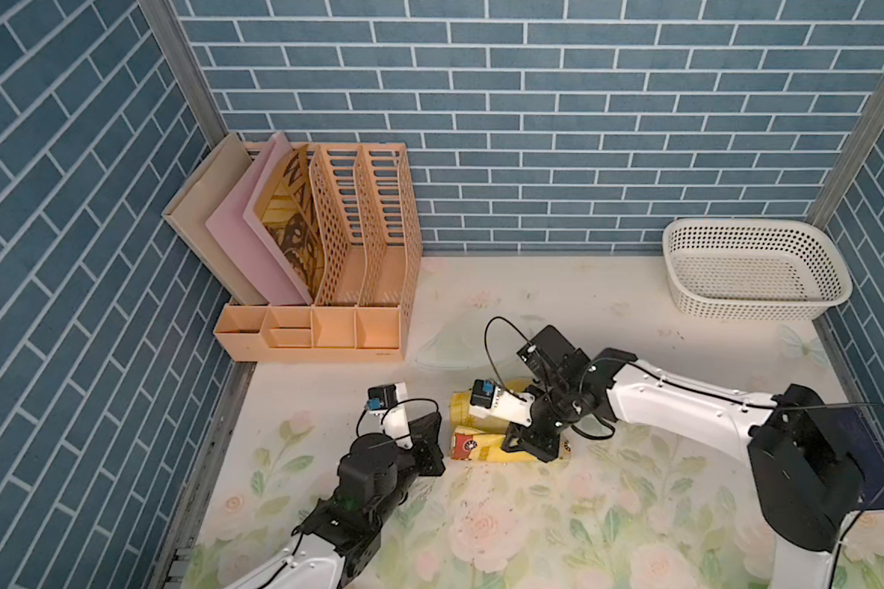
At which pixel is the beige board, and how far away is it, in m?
(189, 213), 0.883 m
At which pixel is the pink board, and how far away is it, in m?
(235, 222), 0.922 m
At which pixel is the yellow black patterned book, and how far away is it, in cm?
(288, 208), 100.6 cm
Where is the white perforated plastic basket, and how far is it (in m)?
(719, 271), 1.200 m
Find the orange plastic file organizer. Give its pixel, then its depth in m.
(366, 305), 1.083 m
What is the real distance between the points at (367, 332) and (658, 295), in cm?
60.4
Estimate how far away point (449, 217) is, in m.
1.198
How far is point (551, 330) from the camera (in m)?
0.728
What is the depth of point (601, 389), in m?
0.633
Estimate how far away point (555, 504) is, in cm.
88.3
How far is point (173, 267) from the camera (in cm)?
91.3
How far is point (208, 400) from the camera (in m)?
1.004
